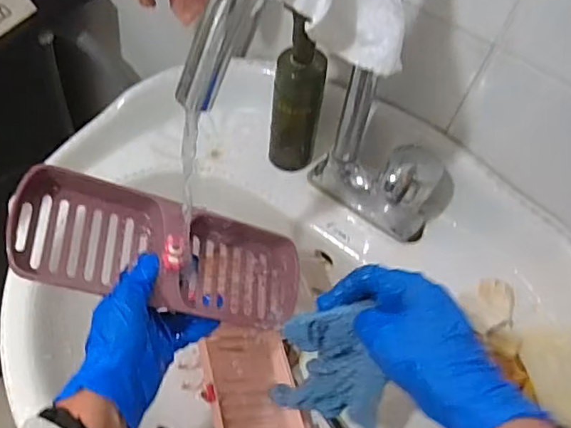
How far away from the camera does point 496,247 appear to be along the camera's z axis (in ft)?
1.881

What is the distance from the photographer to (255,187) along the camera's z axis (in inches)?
23.66

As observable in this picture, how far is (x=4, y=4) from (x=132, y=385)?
1.677 feet

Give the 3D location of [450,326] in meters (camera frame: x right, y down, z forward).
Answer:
(0.097, 0.070, 0.356)

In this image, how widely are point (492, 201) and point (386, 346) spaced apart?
260 mm

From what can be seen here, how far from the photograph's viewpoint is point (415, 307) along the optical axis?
364 millimetres

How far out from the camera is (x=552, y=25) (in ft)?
1.495

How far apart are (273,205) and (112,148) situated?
0.609 ft

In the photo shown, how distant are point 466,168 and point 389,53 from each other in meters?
0.234

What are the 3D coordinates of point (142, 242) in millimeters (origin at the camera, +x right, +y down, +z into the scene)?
(-123, 25, 458)

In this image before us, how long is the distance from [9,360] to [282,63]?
0.372 m

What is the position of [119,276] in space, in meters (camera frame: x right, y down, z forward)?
(-0.137, 0.052, 0.434)

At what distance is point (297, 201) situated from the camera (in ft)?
1.938

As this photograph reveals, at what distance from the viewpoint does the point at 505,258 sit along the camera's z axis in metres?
0.568

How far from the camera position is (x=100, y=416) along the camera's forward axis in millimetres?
329

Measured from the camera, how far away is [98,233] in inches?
17.23

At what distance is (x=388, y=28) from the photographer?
0.352 meters

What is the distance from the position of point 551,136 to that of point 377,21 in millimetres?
263
